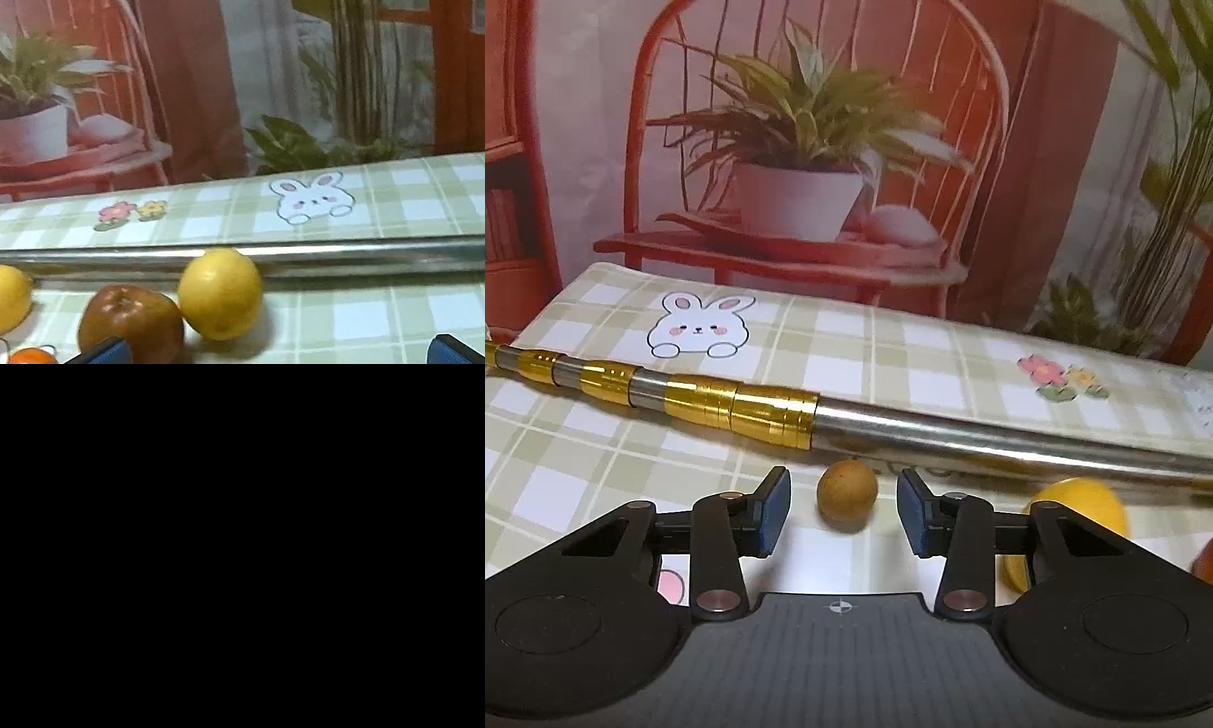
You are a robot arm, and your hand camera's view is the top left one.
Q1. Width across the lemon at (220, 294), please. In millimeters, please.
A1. Probably around 57mm.

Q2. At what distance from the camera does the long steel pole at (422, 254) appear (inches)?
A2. Depth: 12.1in.

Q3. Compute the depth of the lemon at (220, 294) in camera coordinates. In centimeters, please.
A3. 27.4cm or so.

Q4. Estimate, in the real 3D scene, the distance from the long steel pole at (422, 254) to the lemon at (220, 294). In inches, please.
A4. Just about 5.6in.

